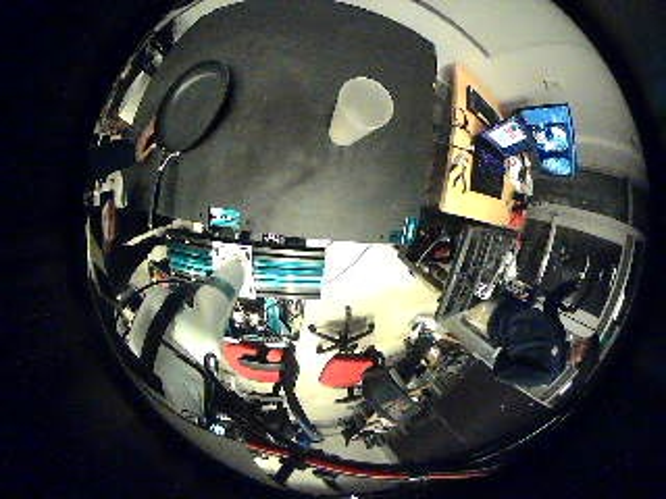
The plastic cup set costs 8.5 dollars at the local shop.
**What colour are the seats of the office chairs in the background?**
Red

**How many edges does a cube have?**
Twelve edges

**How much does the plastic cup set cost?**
The plastic cup set costs 8.5 dollars.

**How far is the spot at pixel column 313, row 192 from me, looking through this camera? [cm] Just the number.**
37.3

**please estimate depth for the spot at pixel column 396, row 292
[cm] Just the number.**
162.3

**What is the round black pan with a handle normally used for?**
Frying or cooking food

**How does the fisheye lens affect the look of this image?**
It makes the scene look strongly curved inside a circle with black corners.

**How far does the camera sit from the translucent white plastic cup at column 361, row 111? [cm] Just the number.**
22.8

